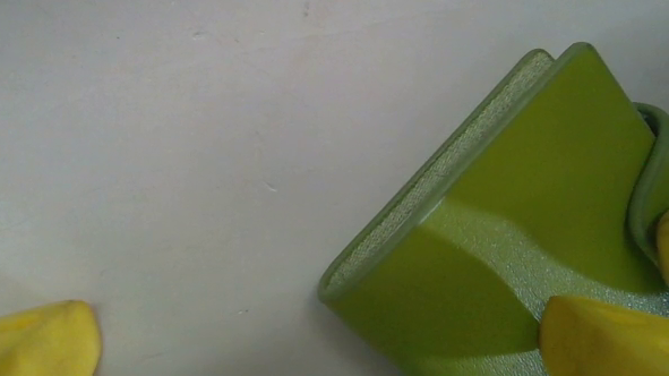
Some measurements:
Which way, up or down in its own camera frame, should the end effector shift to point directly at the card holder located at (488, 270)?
up

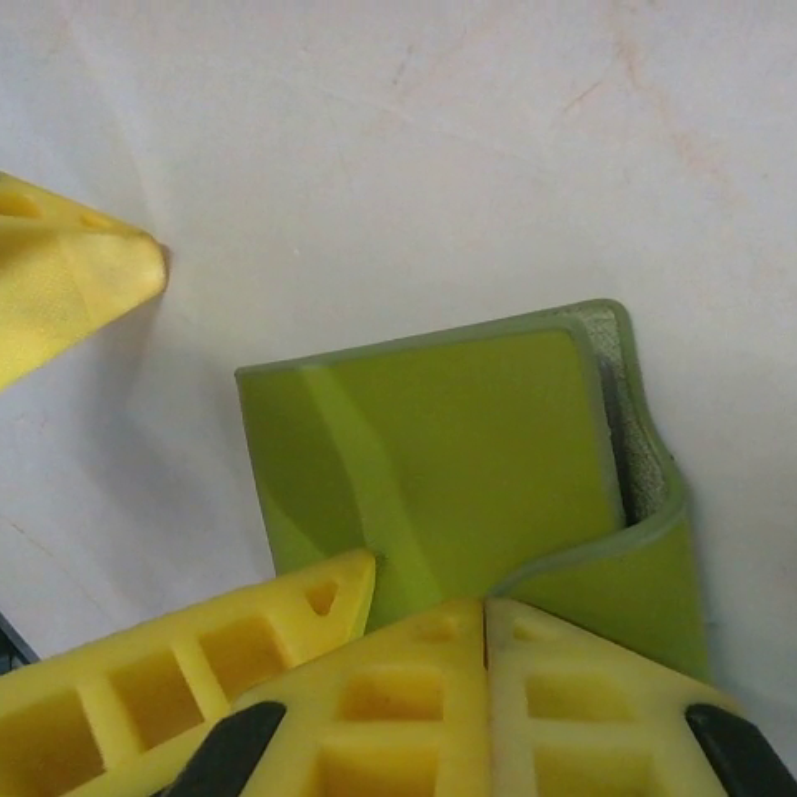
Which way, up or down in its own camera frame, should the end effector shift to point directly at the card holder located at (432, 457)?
up

